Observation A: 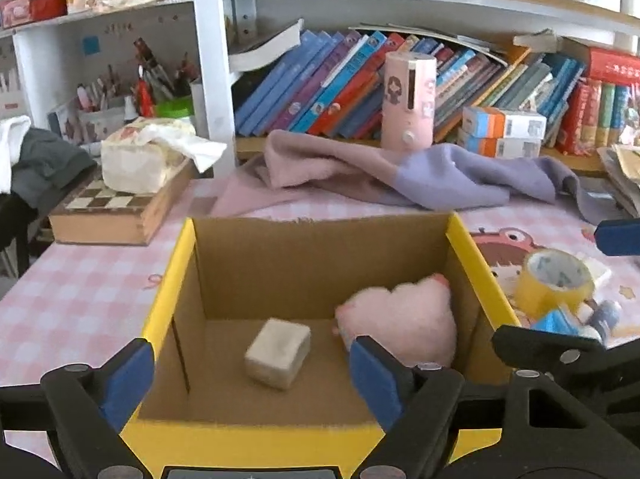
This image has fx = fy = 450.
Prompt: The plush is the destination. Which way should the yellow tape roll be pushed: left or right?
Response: left

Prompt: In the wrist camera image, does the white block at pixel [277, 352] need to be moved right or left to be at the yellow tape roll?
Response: right

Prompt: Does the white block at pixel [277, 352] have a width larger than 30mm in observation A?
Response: Yes.

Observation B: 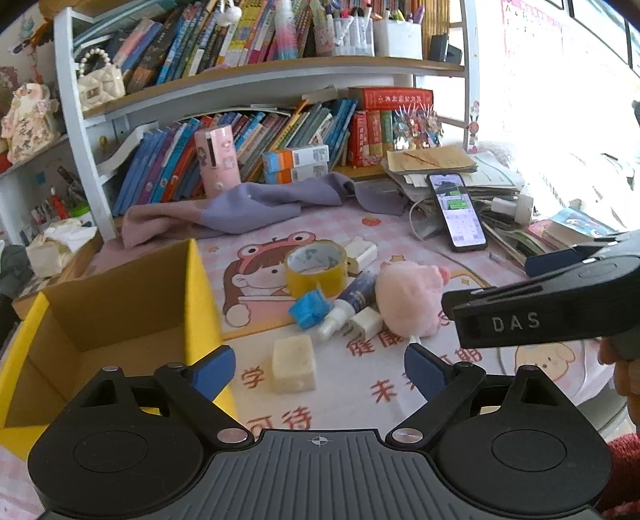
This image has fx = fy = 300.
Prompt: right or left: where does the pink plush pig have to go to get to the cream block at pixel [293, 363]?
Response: left

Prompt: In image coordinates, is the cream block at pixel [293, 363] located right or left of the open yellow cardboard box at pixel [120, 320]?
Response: right

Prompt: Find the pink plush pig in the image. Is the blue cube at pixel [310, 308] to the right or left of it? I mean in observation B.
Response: left

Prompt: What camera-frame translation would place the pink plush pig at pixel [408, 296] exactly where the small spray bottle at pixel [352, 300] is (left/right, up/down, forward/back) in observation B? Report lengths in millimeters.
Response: 52 to the left, 7 down, 50 forward

